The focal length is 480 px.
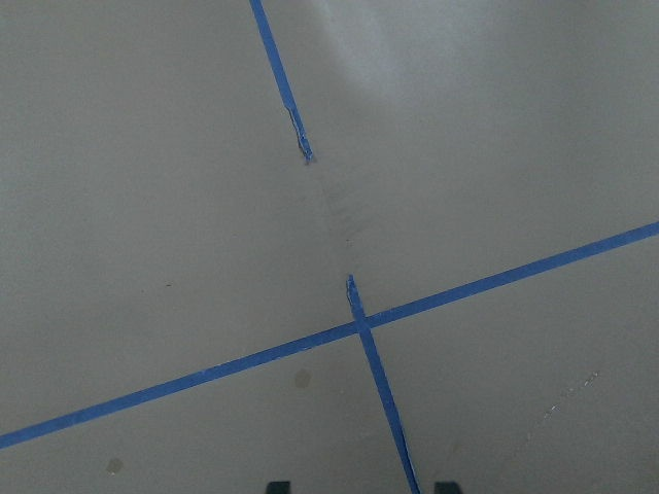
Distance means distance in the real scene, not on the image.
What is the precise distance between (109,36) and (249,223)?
223 millimetres

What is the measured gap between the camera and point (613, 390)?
0.38m

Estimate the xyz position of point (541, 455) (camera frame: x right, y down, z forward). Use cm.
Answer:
(16.2, 15.8, 36.8)

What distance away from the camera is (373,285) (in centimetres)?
39.4

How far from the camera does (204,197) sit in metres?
0.41

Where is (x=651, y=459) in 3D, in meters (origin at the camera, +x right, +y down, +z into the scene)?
(0.247, 0.161, 0.365)

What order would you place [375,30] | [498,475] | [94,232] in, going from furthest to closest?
[375,30]
[94,232]
[498,475]

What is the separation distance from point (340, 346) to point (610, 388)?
8.44 inches

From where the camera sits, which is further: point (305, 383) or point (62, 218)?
point (62, 218)

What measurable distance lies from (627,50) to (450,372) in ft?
1.08

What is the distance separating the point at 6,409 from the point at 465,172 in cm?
42.2

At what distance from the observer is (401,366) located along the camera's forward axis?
0.38 m

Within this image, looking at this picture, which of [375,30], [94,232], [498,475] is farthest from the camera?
[375,30]

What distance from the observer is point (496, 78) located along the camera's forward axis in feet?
1.39

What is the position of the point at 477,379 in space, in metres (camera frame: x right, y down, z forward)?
(0.116, 0.102, 0.379)

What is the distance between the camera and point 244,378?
0.38m

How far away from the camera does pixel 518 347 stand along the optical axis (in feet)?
1.25

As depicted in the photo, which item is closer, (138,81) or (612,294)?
(612,294)

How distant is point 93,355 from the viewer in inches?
15.23

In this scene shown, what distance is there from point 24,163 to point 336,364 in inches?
12.66

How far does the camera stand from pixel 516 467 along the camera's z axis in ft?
1.20

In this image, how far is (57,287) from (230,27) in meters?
0.27

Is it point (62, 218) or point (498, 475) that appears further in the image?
point (62, 218)
